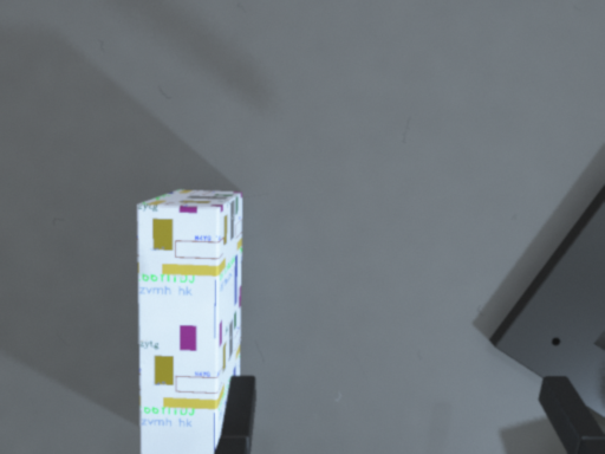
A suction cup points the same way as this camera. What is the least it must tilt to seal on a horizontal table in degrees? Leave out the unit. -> 9
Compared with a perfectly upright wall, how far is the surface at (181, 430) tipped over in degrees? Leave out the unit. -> 90
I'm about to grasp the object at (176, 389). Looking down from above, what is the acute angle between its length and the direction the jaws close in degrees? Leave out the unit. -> 88
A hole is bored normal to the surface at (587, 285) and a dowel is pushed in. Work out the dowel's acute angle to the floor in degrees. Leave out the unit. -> 90
